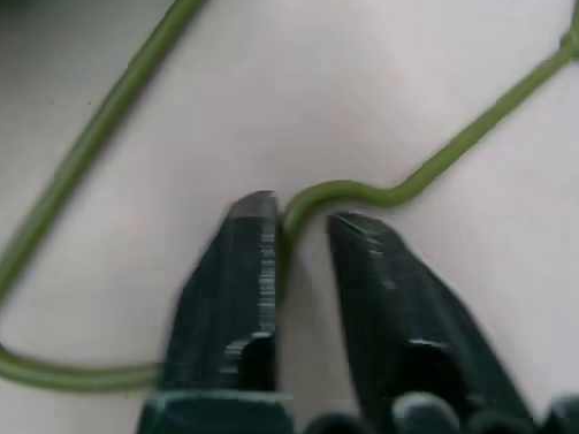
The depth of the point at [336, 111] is 4.3 inches.
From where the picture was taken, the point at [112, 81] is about 3.8 inches away.
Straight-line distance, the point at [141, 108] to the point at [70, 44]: 0.8 inches.
